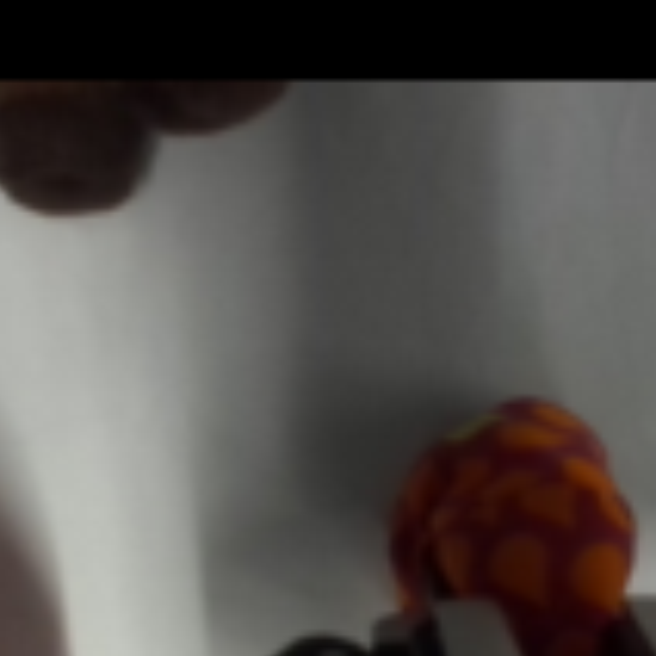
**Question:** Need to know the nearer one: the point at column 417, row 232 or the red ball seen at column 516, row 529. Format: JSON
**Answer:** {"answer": "red ball seen at column 516, row 529"}

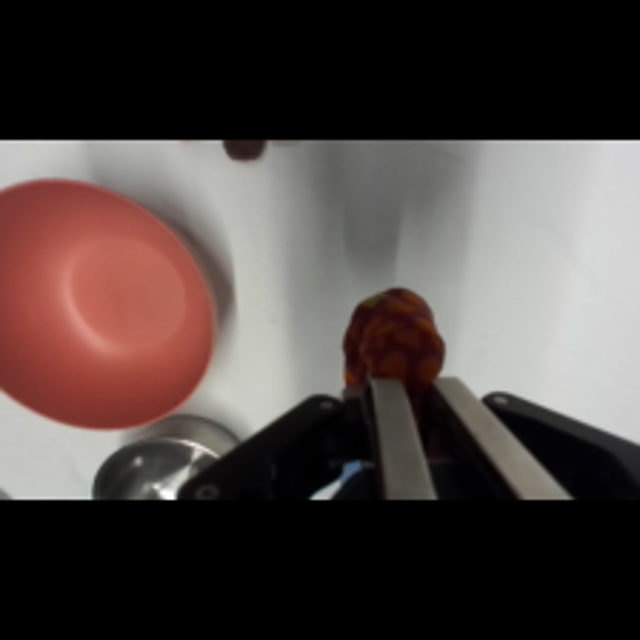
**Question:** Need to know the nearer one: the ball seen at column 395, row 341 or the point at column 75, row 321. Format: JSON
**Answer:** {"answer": "ball seen at column 395, row 341"}

